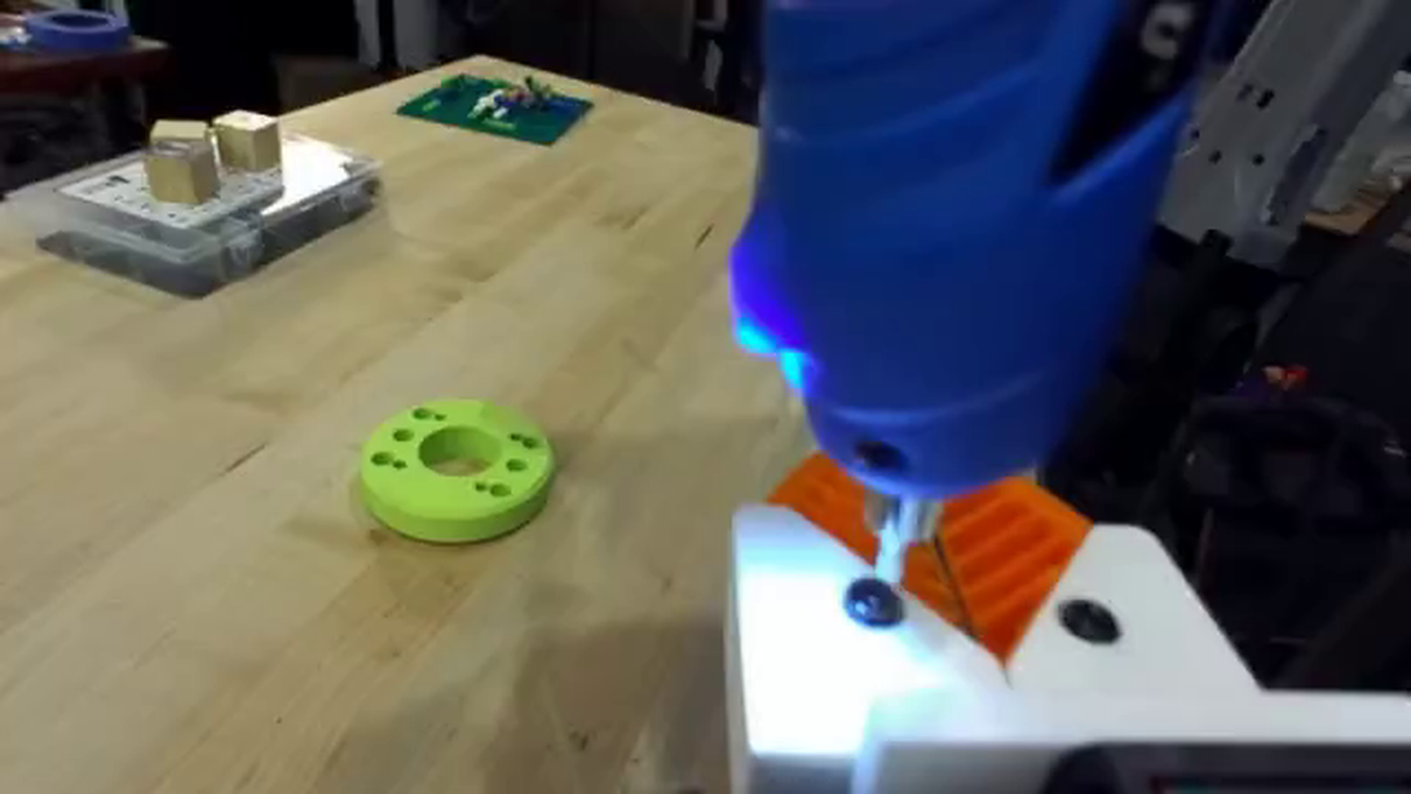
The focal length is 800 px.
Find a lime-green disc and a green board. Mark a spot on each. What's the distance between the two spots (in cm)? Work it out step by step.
Lime-green disc: at (457, 455), depth ≈ 41.0 cm
Green board: at (536, 124), depth ≈ 84.6 cm
Gap across the image ≈ 32.4 cm
Depth gap = 84.6 - 41.0 = 43.6 cm
Distance = √(gap across the image² + depth gap²) = √(32.4² + 43.6²) = 54.3 cm
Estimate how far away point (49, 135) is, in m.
2.958
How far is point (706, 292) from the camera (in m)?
0.612
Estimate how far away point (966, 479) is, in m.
0.098
